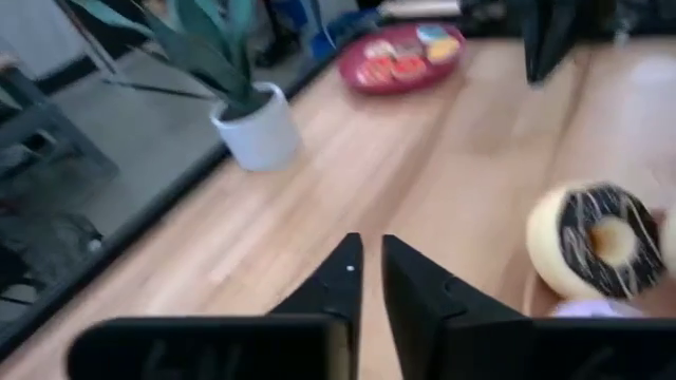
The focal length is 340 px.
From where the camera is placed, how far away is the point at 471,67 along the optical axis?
1.637 feet

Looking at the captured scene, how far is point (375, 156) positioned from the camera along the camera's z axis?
1.351 feet

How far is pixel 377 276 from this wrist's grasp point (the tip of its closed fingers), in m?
0.20

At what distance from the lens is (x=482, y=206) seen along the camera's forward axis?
32.0 centimetres

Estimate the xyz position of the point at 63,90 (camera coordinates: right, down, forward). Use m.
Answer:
(-2.986, -1.116, 3.649)

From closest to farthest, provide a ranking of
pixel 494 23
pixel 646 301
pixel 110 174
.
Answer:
pixel 646 301, pixel 494 23, pixel 110 174

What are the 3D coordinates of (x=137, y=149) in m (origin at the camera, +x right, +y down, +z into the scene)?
(-1.583, -0.345, 2.650)

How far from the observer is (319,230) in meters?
0.35

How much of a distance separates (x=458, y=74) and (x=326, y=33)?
9.081 feet

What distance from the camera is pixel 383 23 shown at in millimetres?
680

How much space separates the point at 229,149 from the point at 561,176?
0.38 metres

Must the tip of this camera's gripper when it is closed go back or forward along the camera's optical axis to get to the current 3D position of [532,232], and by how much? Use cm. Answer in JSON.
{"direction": "forward", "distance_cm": 11.6}

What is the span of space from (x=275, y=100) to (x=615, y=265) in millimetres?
367

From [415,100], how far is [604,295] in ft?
1.10

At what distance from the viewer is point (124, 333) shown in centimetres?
3.5

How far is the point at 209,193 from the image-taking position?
449 mm

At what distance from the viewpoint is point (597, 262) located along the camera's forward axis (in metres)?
0.21

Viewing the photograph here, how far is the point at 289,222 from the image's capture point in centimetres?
37.3

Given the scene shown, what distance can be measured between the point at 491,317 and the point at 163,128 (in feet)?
10.42

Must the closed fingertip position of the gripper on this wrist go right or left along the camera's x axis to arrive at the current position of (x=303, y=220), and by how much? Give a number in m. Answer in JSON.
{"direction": "left", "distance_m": 0.050}

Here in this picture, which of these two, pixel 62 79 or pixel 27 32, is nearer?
pixel 27 32

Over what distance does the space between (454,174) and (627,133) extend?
0.561ft

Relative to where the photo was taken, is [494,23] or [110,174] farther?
[110,174]

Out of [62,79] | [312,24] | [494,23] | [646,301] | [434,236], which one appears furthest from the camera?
[62,79]

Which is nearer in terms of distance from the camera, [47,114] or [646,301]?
[646,301]

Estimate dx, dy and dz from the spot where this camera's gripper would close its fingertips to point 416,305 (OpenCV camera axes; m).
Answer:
(0.005, 0.004, -0.040)

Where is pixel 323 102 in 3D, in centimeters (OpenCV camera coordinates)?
(-2.7, -14.3, 54.0)
